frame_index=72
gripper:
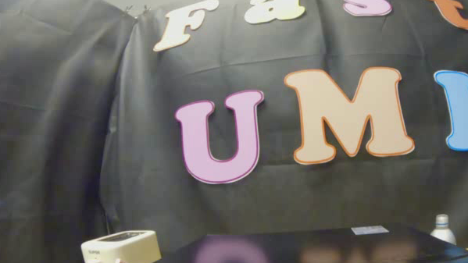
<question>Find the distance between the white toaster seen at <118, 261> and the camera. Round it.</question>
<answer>The white toaster seen at <118, 261> is at a depth of 42 cm.</answer>
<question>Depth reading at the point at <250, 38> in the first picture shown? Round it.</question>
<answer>Along the camera's viewing axis, the point at <250, 38> in the first picture shown is 85 cm out.</answer>
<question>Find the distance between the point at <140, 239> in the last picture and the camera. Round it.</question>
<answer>The z-distance from the camera to the point at <140, 239> in the last picture is 56 cm.</answer>
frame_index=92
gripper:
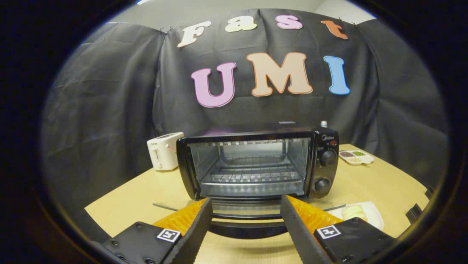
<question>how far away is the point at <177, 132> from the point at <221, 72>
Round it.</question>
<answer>Taking depth into account, the point at <221, 72> and the point at <177, 132> are 52 cm apart.</answer>
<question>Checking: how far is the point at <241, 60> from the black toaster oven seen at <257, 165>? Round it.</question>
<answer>The distance separating the point at <241, 60> and the black toaster oven seen at <257, 165> is roughly 67 cm.</answer>
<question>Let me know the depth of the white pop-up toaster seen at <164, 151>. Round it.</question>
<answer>From the lens, the white pop-up toaster seen at <164, 151> is about 54 cm away.</answer>
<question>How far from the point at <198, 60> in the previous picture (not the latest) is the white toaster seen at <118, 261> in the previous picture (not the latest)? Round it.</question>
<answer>The distance separating the white toaster seen at <118, 261> in the previous picture (not the latest) and the point at <198, 60> in the previous picture (not the latest) is roughly 76 cm.</answer>
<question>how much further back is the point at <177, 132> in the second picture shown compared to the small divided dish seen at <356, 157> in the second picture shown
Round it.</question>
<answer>The camera's distance to the point at <177, 132> in the second picture shown is greater than its distance to the small divided dish seen at <356, 157> in the second picture shown by 48 cm.</answer>
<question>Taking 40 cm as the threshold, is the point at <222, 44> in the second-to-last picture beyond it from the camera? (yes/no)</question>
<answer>Yes</answer>
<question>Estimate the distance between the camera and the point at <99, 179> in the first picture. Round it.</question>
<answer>Seen from the camera, the point at <99, 179> in the first picture lies at a depth of 86 cm.</answer>
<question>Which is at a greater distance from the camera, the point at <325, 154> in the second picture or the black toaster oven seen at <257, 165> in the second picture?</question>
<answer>As for the point at <325, 154> in the second picture and the black toaster oven seen at <257, 165> in the second picture, the farther away is the black toaster oven seen at <257, 165> in the second picture.</answer>
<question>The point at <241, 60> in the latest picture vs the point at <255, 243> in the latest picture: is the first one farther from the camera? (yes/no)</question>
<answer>Yes</answer>
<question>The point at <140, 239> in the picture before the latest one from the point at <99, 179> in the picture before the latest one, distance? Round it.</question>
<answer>The distance from the point at <140, 239> in the picture before the latest one to the point at <99, 179> in the picture before the latest one is 42 cm.</answer>
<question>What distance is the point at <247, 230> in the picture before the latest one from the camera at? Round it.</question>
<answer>The range from the camera to the point at <247, 230> in the picture before the latest one is 68 cm.</answer>
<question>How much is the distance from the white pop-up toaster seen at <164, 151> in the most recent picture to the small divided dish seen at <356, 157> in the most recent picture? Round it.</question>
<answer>The 3D distance between the white pop-up toaster seen at <164, 151> in the most recent picture and the small divided dish seen at <356, 157> in the most recent picture comes to 84 cm.</answer>
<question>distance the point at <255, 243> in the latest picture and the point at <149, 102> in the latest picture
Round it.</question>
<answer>From the point at <255, 243> in the latest picture to the point at <149, 102> in the latest picture it is 107 cm.</answer>
